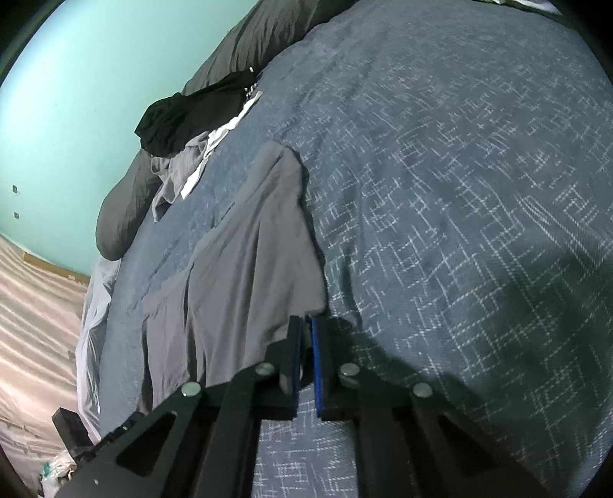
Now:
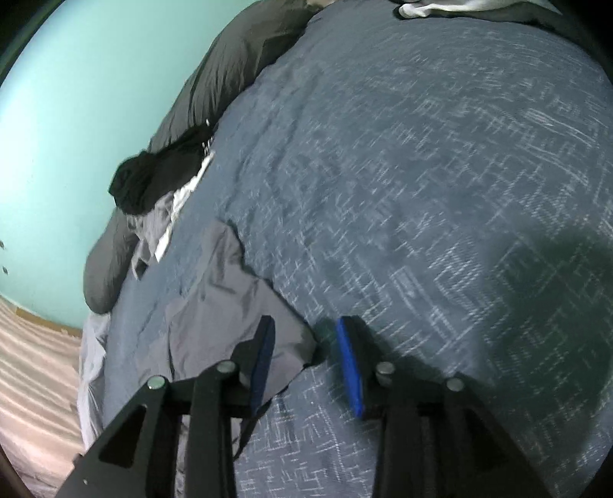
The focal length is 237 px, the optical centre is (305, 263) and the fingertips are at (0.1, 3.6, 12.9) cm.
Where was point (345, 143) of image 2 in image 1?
[437, 83]
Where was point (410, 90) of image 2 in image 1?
[501, 56]
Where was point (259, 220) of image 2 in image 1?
[332, 144]
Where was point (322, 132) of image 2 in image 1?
[407, 71]
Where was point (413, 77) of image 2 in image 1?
[501, 46]
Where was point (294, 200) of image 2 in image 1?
[383, 123]
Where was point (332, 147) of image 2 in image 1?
[421, 85]
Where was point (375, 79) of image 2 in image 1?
[460, 39]
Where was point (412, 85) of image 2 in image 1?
[501, 51]
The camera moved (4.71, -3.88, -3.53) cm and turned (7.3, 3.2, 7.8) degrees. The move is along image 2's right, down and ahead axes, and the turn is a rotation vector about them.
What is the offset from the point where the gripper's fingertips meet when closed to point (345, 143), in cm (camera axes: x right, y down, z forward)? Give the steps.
Match in image 1: (437, 83)
Lens distortion: too large to triangulate
Estimated depth ≈ 18.7 cm
Right of the camera ≈ 3.5 cm
Down from the camera ≈ -10.6 cm
Offset = (right, down, depth) - fingertips = (3.5, -10.6, 18.7) - (0.1, 3.6, 12.9) = (3.4, -14.2, 5.8) cm
Between the fingers? no
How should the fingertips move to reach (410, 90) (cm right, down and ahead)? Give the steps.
Match in image 1: (501, 56)
Lens distortion: too large to triangulate
Estimated depth ≈ 14.8 cm
Right of the camera ≈ 9.1 cm
Down from the camera ≈ -14.9 cm
Offset = (right, down, depth) - fingertips = (9.1, -14.9, 14.8) - (0.1, 3.6, 12.9) = (9.0, -18.5, 1.9) cm
Between the fingers? no
